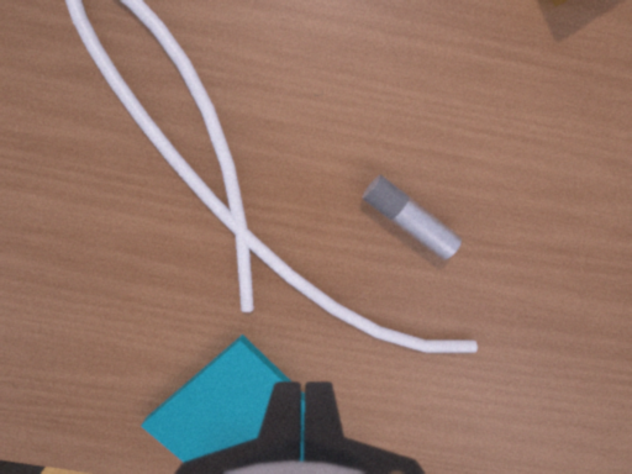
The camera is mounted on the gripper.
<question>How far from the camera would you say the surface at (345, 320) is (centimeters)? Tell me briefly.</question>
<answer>That's 21.0cm.</answer>
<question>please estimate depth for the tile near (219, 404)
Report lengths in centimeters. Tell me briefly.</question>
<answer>The tile near (219, 404) sits about 22.0cm away.</answer>
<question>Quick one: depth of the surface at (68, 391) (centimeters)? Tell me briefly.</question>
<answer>I'd estimate 22.7cm.</answer>
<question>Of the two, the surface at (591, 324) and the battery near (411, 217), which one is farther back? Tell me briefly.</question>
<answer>My answer is the surface at (591, 324).</answer>
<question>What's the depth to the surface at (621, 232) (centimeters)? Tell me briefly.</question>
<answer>Roughly 20.4cm from the viewpoint.</answer>
